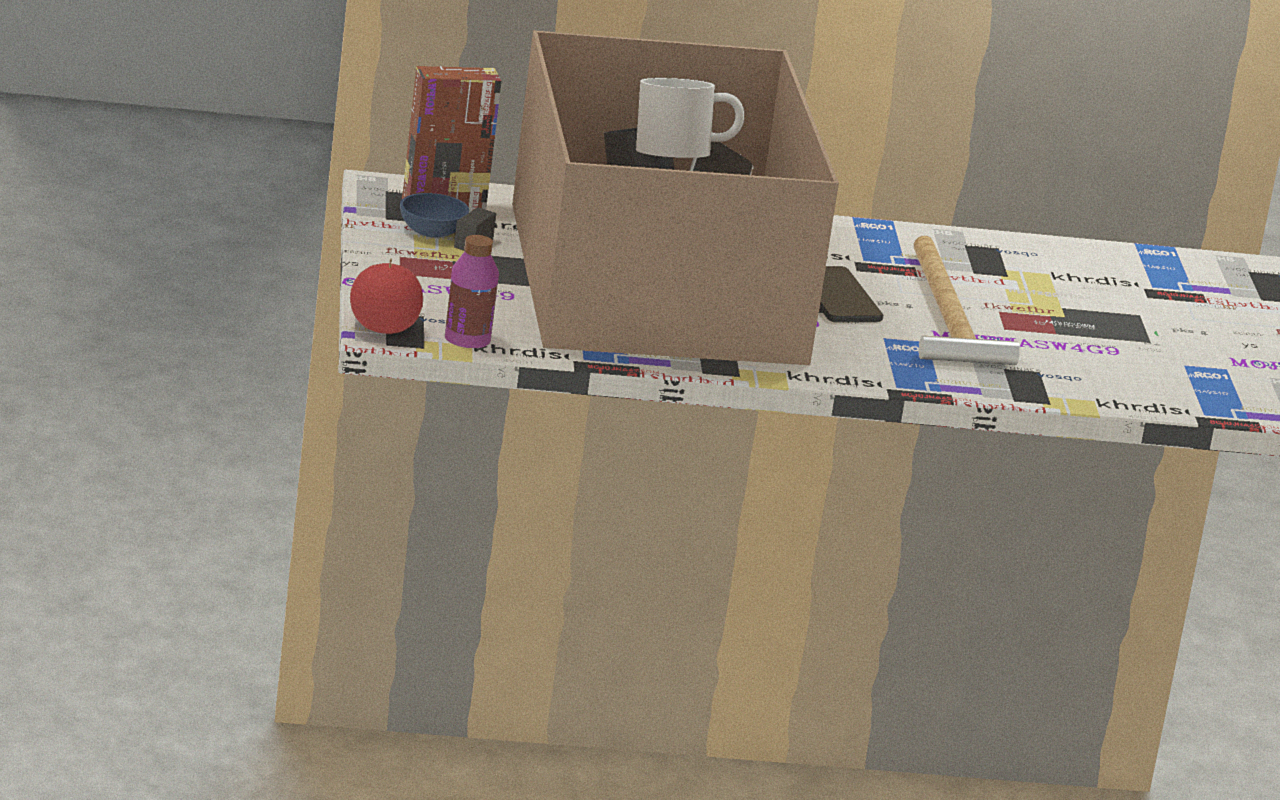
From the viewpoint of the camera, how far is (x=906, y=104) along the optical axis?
5.26 m

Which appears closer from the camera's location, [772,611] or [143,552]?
[772,611]

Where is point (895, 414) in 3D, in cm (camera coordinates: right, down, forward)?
(28.1, 1.6, 463.0)

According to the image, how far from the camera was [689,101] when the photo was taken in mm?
4751

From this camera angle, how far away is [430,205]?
490.1 centimetres

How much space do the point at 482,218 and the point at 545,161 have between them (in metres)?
0.17

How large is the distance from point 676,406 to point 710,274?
82.5 centimetres

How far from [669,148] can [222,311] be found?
83.03 inches

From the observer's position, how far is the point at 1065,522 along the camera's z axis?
217.59 inches

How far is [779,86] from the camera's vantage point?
4.94 meters

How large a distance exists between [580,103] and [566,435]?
2.086 feet

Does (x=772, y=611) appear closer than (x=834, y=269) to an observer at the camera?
No

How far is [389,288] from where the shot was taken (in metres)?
4.56

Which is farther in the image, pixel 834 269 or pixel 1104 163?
pixel 1104 163

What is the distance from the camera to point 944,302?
15.830 ft

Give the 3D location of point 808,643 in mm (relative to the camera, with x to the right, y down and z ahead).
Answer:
(224, 323, 5584)

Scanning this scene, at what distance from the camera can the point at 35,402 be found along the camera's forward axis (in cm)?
636.2
